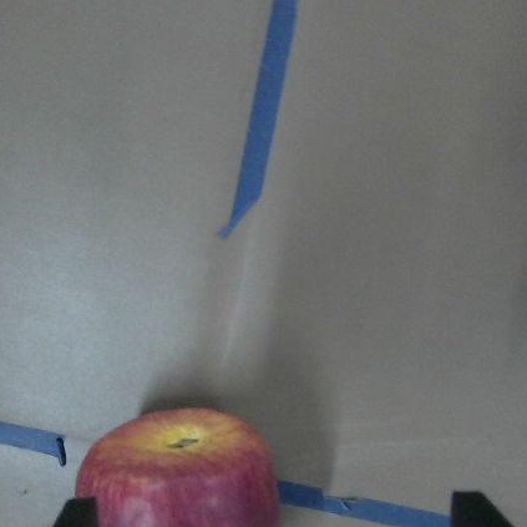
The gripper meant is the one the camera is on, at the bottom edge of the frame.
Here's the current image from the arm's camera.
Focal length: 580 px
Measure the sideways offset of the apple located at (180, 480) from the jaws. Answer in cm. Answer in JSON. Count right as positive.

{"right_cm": -2.8}

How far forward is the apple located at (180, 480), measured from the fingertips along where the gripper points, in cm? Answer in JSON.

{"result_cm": 3.0}

